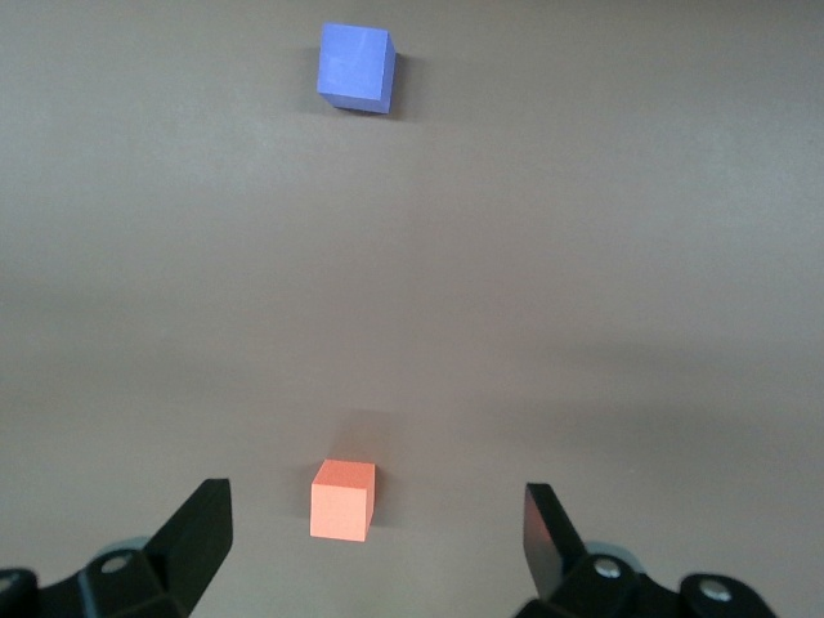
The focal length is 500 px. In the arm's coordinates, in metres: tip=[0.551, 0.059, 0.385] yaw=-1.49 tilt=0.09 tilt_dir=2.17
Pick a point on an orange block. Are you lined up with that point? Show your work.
Orange block: at (344, 483)
Where the gripper would land: (430, 308)
Offset right in the picture: about -0.094 m
Offset up in the picture: about -0.186 m
Picture right, in the arm's axes = (cos(yaw), sin(yaw)) = (cos(-1.49), sin(-1.49)) = (0.081, -0.997)
Picture up, in the arm's axes = (-sin(yaw), cos(yaw)) = (0.997, 0.081)
Move = offset right * picture right + offset up * picture up = -0.094 * (0.081, -0.997) + (-0.186) * (0.997, 0.081) = (-0.193, 0.079) m
Target = tip + move = (0.551, 0.059) + (-0.193, 0.079) = (0.358, 0.138) m
Distance to move = sqrt((-0.193)^2 + 0.079^2) = 0.209 m
Lined up (within 0.02 m)? 0.209 >= 0.02, so no
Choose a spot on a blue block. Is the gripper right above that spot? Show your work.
Blue block: at (355, 71)
Where the gripper would land: (430, 308)
Offset right in the picture: about -0.062 m
Offset up in the picture: about 0.228 m
Picture right, in the arm's axes = (cos(yaw), sin(yaw)) = (cos(-1.49), sin(-1.49)) = (0.081, -0.997)
Picture up, in the arm's axes = (-sin(yaw), cos(yaw)) = (0.997, 0.081)
Move = offset right * picture right + offset up * picture up = -0.062 * (0.081, -0.997) + 0.228 * (0.997, 0.081) = (0.222, 0.080) m
Target = tip + move = (0.551, 0.059) + (0.222, 0.080) = (0.773, 0.139) m
Distance to move = sqrt(0.222^2 + 0.080^2) = 0.236 m
Lined up (within 0.02 m)? 0.236 >= 0.02, so no
